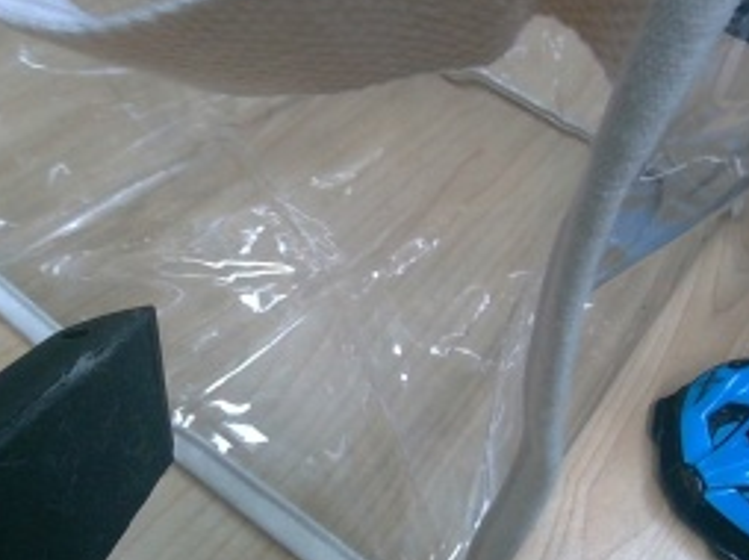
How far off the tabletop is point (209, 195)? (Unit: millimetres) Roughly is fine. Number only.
0
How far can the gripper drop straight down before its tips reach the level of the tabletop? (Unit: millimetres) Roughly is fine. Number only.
100
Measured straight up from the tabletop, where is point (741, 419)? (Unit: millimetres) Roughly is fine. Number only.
21
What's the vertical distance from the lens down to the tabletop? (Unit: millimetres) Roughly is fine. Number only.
194
